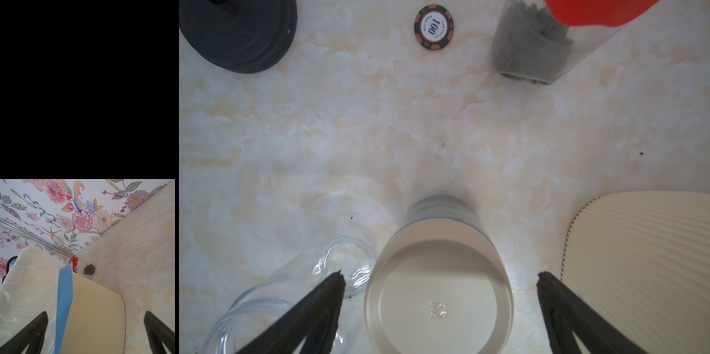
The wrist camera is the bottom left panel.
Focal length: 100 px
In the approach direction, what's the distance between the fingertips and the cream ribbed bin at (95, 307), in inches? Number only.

4.1

